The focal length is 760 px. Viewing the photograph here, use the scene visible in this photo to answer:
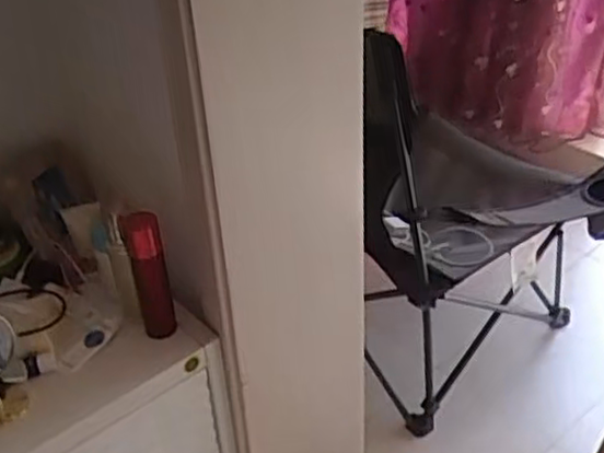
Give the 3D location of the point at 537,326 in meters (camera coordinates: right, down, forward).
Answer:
(0.525, 0.223, 1.702)

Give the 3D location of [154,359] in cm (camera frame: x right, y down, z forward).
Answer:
(-20.0, 18.0, 103.6)

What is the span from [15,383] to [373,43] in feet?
2.136

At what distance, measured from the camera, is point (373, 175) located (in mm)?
1252

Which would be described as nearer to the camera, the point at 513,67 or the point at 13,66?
the point at 13,66

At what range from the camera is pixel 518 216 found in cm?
138.3

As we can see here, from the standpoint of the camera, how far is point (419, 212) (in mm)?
1242

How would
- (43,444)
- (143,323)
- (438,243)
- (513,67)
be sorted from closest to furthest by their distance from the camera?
(43,444) → (143,323) → (438,243) → (513,67)

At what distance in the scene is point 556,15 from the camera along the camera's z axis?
2.122 metres

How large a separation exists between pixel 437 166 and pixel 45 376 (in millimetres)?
1028

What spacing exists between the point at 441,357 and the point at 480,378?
0.097 m

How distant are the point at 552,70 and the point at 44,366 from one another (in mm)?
1699

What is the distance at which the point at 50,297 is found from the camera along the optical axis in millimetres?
1079

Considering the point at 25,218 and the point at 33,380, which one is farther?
the point at 25,218

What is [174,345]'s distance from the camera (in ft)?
3.435

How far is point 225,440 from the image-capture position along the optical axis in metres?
1.147

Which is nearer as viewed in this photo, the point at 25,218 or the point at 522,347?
the point at 25,218

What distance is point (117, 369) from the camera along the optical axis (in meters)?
1.021

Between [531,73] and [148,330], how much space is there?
154.8 centimetres

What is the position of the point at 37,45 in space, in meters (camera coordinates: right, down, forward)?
(-0.345, -0.236, 0.996)

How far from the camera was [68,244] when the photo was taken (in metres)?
1.134

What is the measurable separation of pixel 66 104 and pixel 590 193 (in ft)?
3.134

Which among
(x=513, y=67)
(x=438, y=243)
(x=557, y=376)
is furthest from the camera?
(x=513, y=67)
